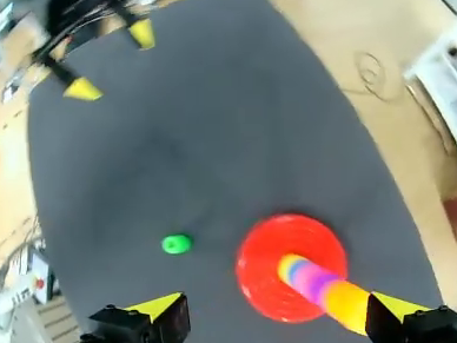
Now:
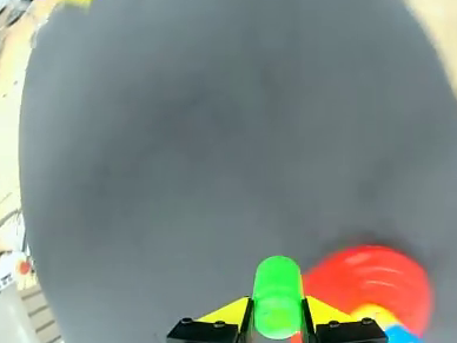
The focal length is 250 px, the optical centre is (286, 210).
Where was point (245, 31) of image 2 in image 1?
[184, 86]
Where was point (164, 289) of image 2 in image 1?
[152, 268]
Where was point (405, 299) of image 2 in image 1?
[321, 250]
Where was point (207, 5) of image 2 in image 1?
[157, 69]
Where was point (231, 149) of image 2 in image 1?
[184, 167]
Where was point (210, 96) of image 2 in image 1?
[167, 135]
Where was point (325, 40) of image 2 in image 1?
[238, 83]
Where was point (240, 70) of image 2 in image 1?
[184, 115]
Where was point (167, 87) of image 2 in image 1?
[139, 133]
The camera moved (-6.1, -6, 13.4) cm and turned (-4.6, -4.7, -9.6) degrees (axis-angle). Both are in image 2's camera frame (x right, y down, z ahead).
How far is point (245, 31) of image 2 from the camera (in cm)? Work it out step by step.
Same point in image 1: (184, 86)
Lens distortion: too large to triangulate
Depth ≈ 24.8 cm
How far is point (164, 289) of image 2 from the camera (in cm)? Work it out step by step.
Same point in image 1: (152, 268)
Lens distortion: too large to triangulate
Depth ≈ 25.1 cm
